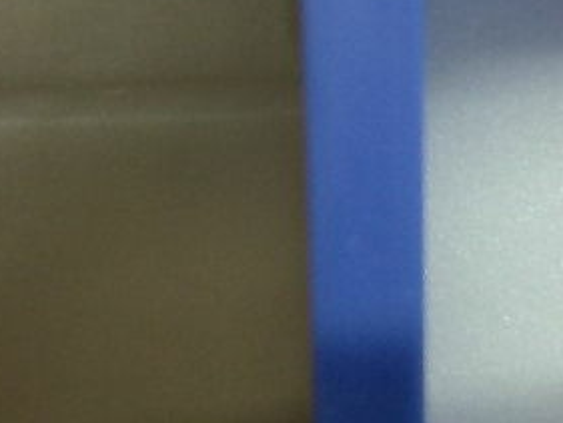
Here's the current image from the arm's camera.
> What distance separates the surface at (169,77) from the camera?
0.252 m
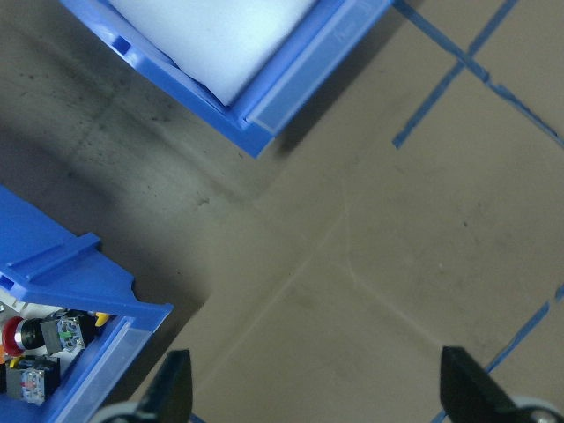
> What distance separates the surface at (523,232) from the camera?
0.429 m
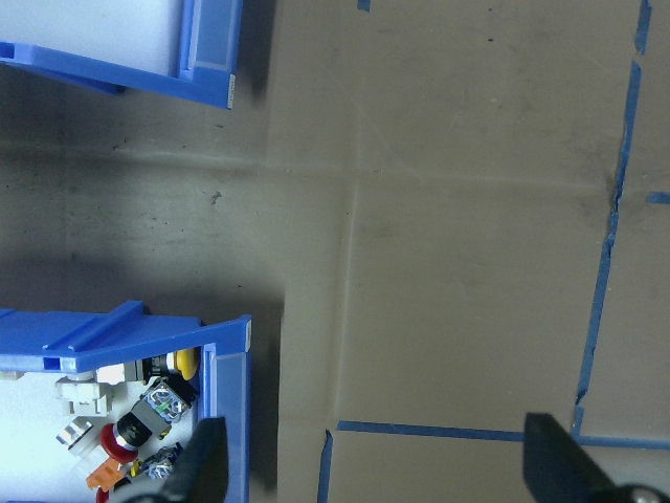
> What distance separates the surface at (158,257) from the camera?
0.441 m
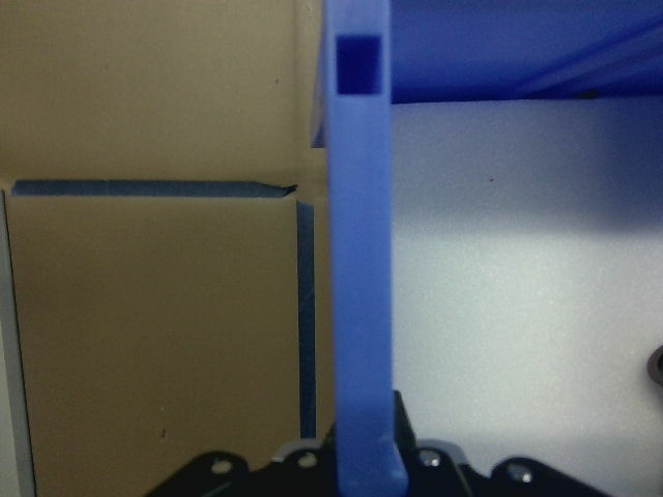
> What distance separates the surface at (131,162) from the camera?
0.293 m
